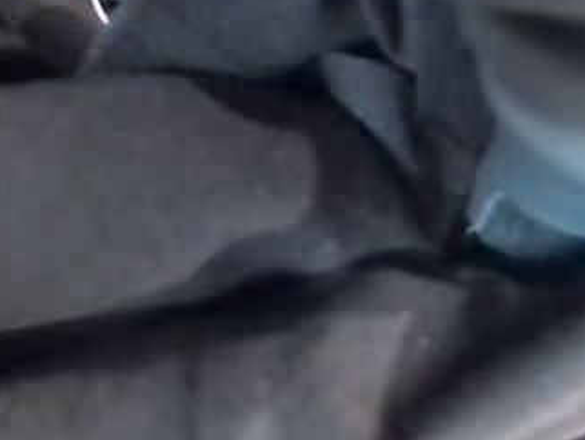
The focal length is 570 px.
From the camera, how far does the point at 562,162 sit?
6.4cm

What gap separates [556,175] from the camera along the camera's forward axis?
65mm

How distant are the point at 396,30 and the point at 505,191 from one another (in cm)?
2.5

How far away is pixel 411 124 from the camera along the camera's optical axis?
8.1 cm

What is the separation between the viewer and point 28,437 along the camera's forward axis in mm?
86

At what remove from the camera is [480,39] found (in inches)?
2.49

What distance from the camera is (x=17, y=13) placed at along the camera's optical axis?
105 mm

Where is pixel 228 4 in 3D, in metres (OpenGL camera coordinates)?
(-0.009, 0.029, -0.080)

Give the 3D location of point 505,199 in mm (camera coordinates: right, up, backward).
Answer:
(28, 3, -73)

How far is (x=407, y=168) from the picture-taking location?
8.0cm

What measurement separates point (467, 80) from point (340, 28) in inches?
0.84

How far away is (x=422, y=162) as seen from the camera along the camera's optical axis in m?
0.08

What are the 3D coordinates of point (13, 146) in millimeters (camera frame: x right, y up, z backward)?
(-36, 9, -75)

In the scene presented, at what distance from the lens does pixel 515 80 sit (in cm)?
6.2
